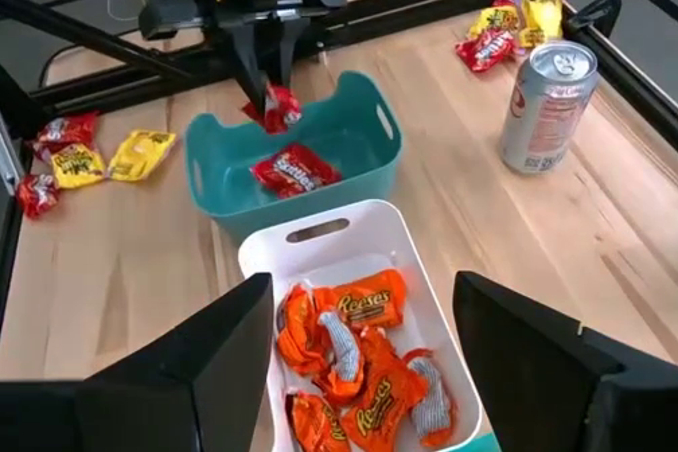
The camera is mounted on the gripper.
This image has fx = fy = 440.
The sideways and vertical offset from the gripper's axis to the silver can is 183 millimeters to the right and 39 millimeters up.
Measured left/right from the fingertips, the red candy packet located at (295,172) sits 49 millimeters to the left.
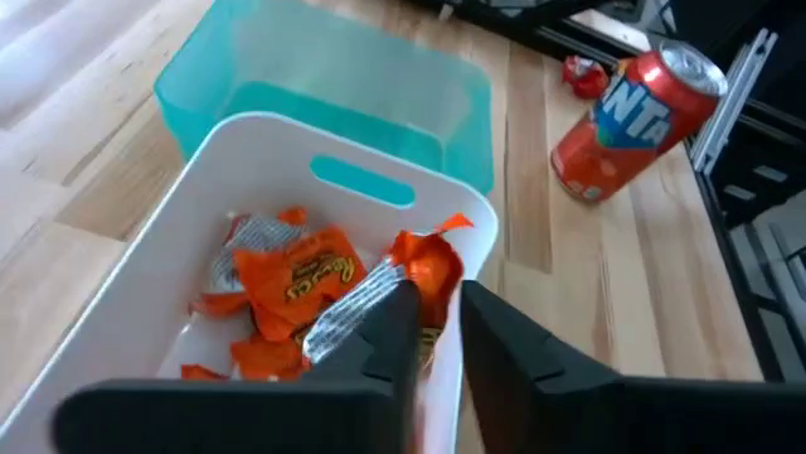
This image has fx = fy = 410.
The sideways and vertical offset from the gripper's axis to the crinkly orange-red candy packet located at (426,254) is 5 millimeters to the left and 12 millimeters up.
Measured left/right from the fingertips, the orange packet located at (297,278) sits 65 millimeters to the left.
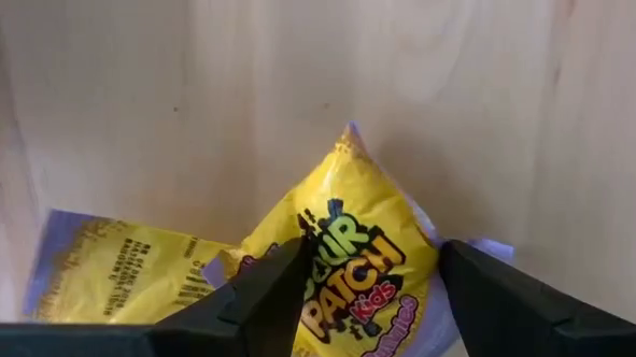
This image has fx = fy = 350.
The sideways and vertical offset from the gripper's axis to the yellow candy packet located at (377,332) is 1 millimeter to the left and 16 millimeters down.
